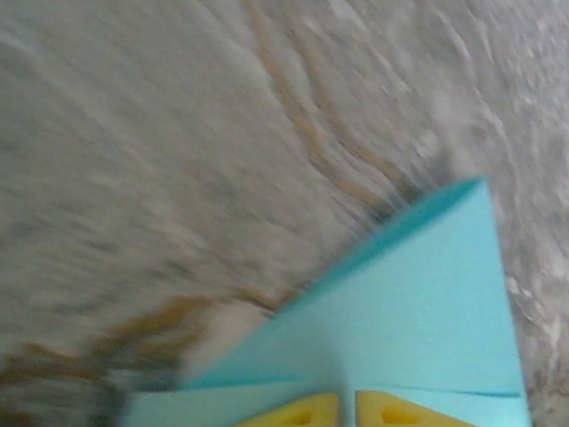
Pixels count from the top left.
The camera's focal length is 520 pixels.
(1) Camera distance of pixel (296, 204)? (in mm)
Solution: 83 millimeters
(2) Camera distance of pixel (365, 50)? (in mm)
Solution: 88 millimeters
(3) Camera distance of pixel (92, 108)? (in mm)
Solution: 65 millimeters
